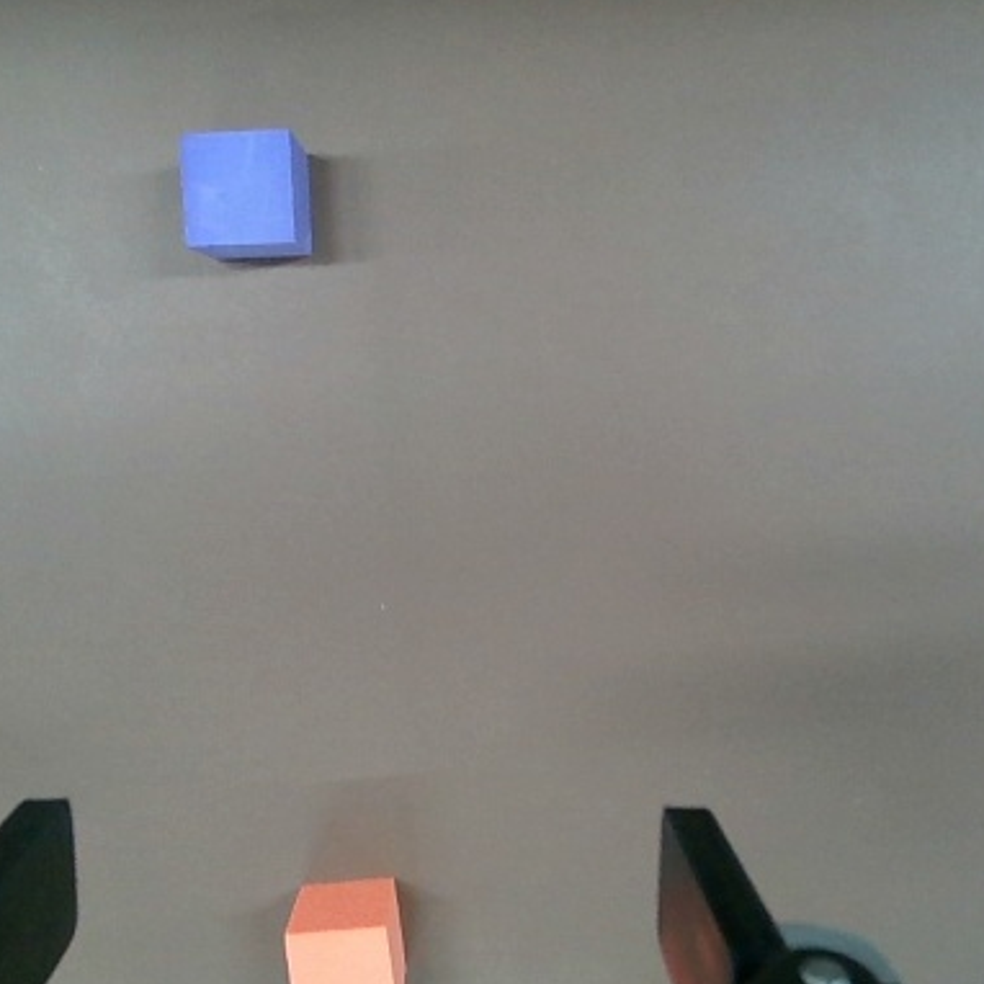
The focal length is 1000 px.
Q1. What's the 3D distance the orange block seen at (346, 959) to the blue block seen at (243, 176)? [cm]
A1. 44 centimetres

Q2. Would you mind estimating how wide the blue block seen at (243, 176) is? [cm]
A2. 7 centimetres

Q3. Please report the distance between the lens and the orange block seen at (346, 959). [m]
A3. 0.57 metres

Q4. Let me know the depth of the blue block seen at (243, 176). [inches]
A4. 21 inches

